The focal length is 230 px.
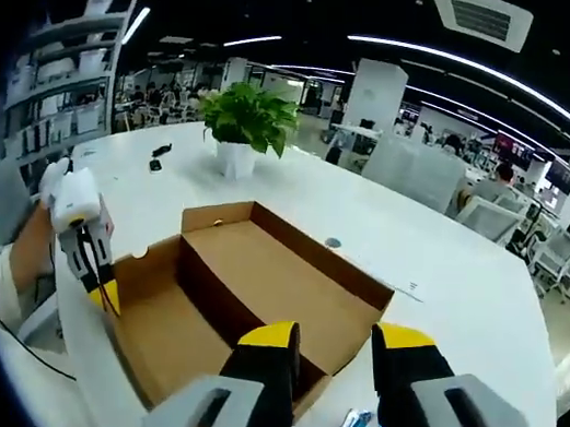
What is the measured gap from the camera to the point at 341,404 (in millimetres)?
214

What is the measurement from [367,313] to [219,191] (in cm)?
55.4

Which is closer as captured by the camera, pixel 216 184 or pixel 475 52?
pixel 216 184

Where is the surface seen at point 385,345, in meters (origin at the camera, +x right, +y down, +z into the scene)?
(0.039, 0.054, 0.076)

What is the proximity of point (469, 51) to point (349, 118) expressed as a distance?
9.778 ft

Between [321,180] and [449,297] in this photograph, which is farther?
[321,180]

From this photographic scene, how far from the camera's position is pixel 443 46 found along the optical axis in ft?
6.922

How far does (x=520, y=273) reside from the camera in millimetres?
497

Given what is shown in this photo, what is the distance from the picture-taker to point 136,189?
621 mm

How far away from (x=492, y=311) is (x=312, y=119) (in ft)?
18.376

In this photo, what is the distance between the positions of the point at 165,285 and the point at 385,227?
601 millimetres

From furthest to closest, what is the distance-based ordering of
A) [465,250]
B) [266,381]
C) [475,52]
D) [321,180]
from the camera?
[475,52]
[321,180]
[465,250]
[266,381]

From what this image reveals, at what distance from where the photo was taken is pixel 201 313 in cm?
31.4

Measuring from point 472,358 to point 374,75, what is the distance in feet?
17.026

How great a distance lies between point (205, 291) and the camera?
1.022 feet

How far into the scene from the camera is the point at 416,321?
0.343 m

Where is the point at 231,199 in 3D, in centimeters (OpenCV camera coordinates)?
(-15.7, -4.1, 65.8)

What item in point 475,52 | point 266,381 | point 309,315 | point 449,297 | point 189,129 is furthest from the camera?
point 475,52

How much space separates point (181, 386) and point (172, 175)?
27.16 inches

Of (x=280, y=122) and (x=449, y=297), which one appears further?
(x=280, y=122)

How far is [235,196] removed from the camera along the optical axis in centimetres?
67.8

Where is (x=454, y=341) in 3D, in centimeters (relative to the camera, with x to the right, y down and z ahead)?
(30.6, 24.5, 29.4)

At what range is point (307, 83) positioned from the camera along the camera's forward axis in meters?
5.047
